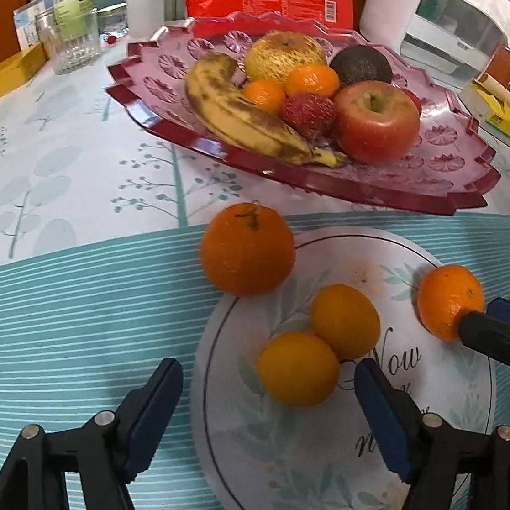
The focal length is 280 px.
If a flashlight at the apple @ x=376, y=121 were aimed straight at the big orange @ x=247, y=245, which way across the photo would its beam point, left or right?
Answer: left
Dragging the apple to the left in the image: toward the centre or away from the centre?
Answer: toward the centre
